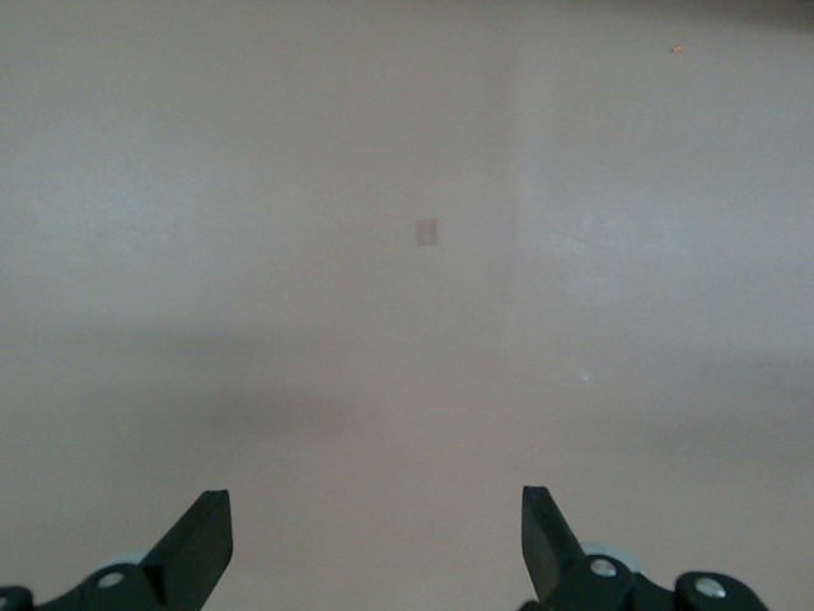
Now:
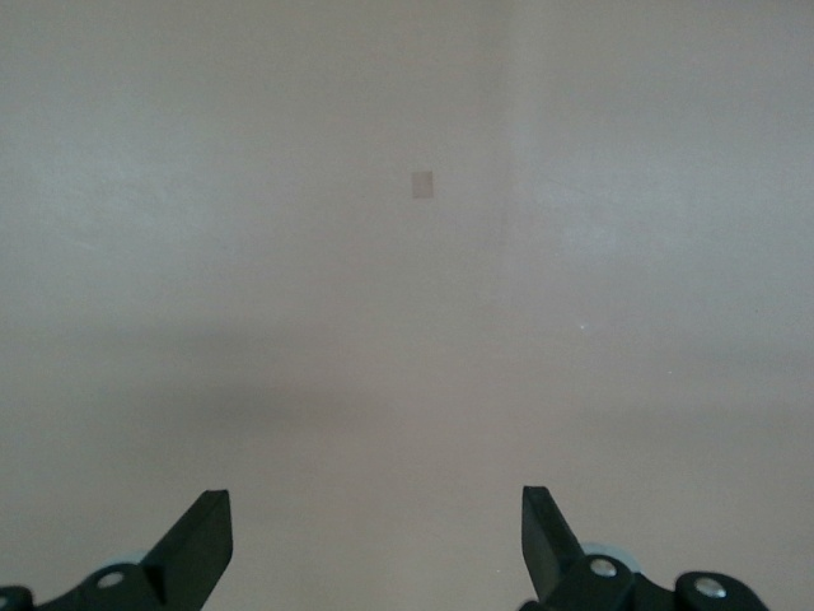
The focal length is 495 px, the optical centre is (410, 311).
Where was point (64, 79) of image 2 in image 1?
[70, 121]
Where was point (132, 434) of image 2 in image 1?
[125, 479]
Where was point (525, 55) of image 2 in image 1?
[531, 106]
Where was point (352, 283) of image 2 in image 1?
[354, 329]
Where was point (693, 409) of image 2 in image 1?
[698, 462]
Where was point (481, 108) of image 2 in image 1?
[486, 158]
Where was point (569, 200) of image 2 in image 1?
[573, 250]
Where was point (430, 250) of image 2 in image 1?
[433, 297]
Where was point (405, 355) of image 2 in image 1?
[405, 403]
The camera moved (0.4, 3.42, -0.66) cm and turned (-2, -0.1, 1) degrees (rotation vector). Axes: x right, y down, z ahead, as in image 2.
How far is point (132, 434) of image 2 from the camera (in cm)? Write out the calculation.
In image 1: (125, 479)
Lens distortion: small
Without the rotation = (125, 479) rotated by (2, 0.1, -1) degrees = (132, 465)
Parallax in y = 465 - 434 = 31 px
Pixels from centre = 465 - 311 = 154 px
Depth = (focal length * move down - pixels from centre * move ahead) / parallax = (495 * 3.42 - 154 * (-0.66)) / 31 = (1692.9 - (-101.64)) / 31 = 1794.54 / 31 = 57.9 cm
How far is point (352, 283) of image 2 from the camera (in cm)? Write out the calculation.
In image 1: (354, 329)
Lens distortion: small
Without the rotation = (354, 329) rotated by (2, 0.1, -1) degrees = (355, 313)
Parallax in y = 313 - 283 = 30 px
Pixels from centre = 313 - 311 = 2 px
Depth = (focal length * move down - pixels from centre * move ahead) / parallax = (495 * 3.42 - 2 * (-0.66)) / 30 = (1692.9 - (-1.32)) / 30 = 1694.22 / 30 = 56.5 cm
